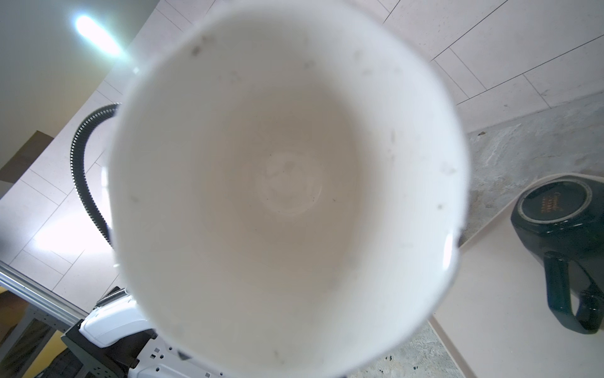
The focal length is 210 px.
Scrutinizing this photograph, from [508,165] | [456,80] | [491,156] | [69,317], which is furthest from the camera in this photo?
[69,317]

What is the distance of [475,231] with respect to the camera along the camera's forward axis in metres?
0.366

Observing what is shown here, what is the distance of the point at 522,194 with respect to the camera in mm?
221

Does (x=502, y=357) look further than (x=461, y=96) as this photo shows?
No

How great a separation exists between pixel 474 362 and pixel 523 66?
1.557 ft

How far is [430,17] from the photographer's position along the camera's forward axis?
1.349 feet

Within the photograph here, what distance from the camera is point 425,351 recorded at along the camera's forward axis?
321 millimetres

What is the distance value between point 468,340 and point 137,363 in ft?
1.678

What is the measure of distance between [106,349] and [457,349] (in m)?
0.528

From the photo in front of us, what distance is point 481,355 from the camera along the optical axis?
262 mm

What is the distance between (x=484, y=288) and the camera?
0.301m

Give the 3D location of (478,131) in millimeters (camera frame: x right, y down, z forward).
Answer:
(458, -165, 515)

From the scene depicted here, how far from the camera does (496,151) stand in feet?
1.410

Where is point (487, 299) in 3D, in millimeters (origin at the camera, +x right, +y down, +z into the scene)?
(272, 122, 291)

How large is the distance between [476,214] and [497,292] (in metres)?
0.144

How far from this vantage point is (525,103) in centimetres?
42.7

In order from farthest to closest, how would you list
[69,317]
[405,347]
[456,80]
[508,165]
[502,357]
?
1. [69,317]
2. [456,80]
3. [508,165]
4. [405,347]
5. [502,357]

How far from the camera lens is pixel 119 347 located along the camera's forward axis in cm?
35.2

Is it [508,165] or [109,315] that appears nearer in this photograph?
[109,315]

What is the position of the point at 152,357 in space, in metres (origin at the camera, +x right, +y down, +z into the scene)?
(-0.244, 0.253, 0.373)

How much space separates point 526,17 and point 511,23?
0.017m

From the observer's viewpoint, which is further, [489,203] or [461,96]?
[461,96]

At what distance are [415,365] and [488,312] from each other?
0.126 meters
